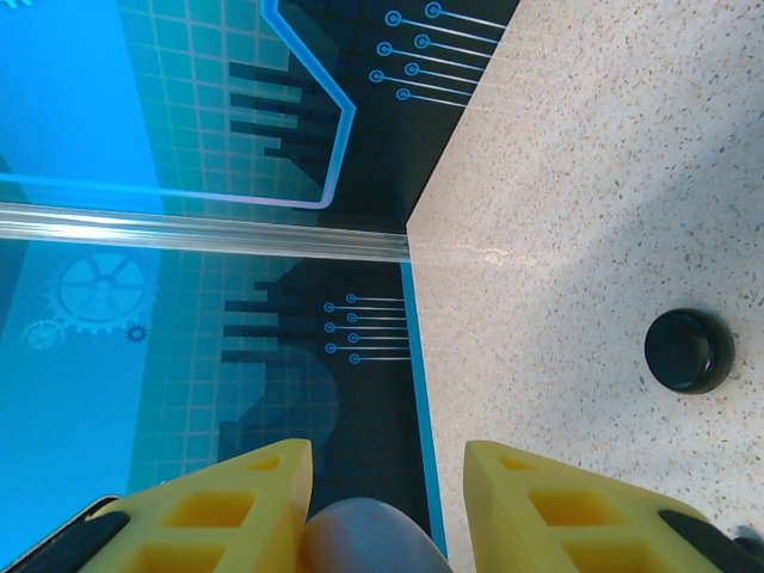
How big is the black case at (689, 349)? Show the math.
Real size ≈ 4.8 cm
Endpoints: (689, 308), (689, 394)
Size in the image = 394 − 308 = 86 px
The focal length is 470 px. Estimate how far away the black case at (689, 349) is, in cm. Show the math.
Distance from the camera = focal length × real size ÷ size in the image = 470 × 4.8 ÷ 86 = 26.2 cm
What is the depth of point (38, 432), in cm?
61.3
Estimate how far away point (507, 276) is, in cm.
48.5
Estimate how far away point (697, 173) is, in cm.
27.7
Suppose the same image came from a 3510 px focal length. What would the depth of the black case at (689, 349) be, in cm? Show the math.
Distance from the camera = focal length × real size ÷ size in the image = 3510 × 4.8 ÷ 86 = 195.9 cm
